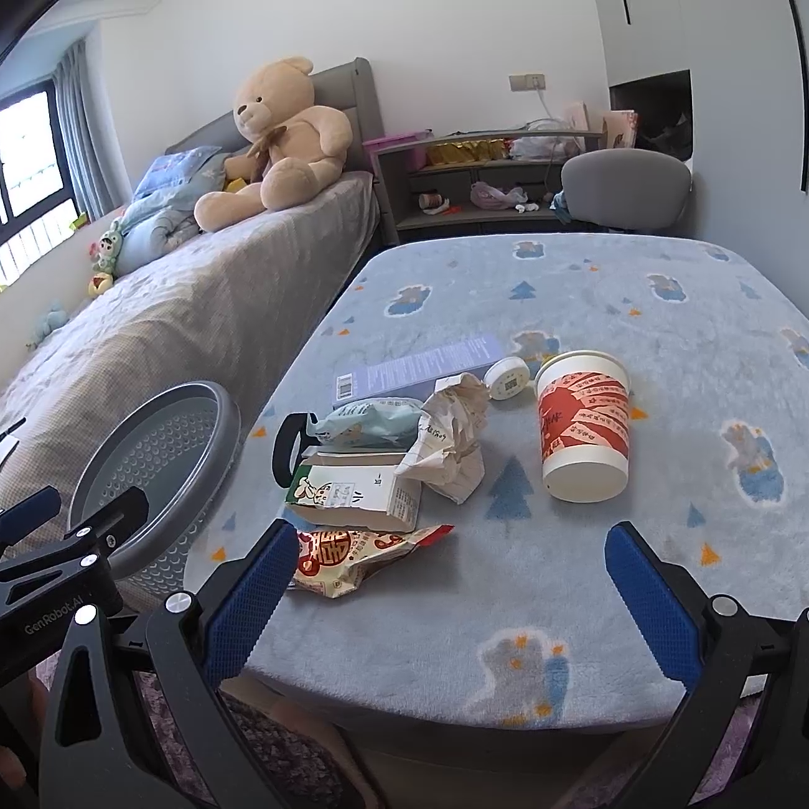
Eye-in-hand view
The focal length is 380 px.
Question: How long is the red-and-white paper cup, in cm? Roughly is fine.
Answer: 10

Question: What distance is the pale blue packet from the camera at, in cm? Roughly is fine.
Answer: 26

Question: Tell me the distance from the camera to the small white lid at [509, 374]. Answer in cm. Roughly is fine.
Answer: 30

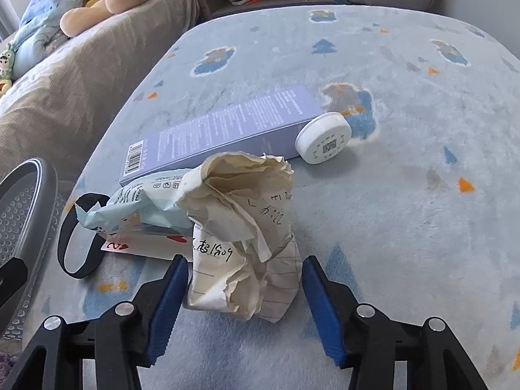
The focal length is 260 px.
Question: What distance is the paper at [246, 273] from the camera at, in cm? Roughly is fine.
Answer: 10

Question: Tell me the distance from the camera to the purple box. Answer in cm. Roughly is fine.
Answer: 16

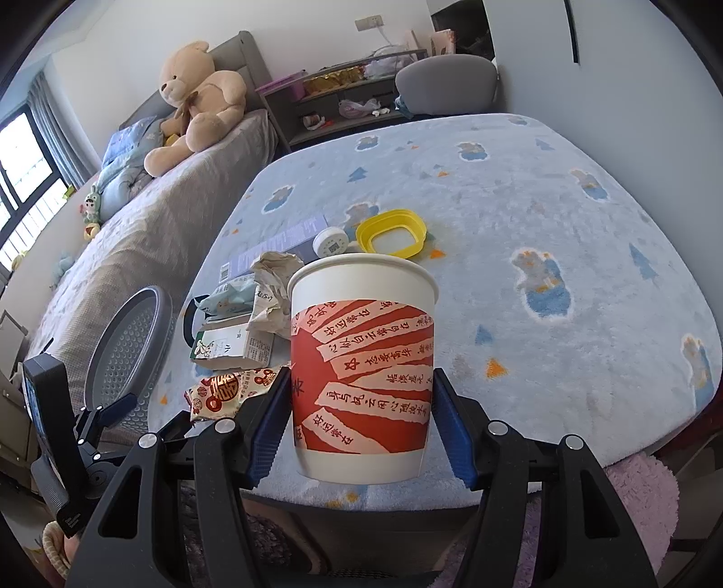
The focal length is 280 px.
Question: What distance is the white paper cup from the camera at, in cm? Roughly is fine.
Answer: 9

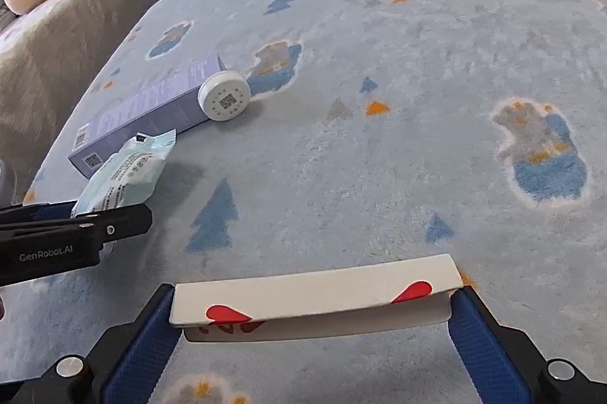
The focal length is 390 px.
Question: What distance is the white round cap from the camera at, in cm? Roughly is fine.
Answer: 27

